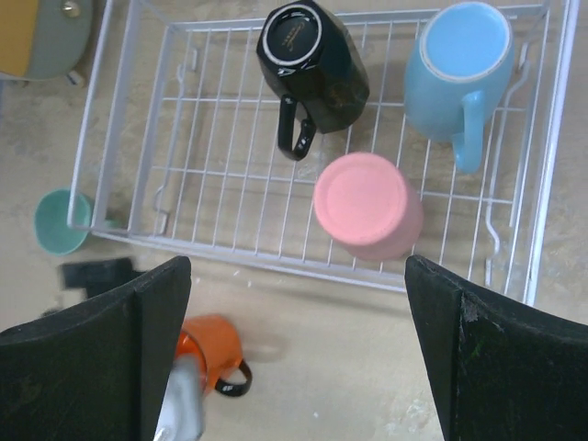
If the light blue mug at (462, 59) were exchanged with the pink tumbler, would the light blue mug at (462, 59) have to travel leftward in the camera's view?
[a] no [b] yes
b
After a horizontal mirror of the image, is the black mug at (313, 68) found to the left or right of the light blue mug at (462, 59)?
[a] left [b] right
b
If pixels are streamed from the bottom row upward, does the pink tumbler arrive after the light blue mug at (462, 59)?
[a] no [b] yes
a
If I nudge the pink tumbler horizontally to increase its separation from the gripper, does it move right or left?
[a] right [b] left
a
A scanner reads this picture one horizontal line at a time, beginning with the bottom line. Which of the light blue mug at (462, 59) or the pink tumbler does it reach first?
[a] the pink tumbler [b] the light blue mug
a
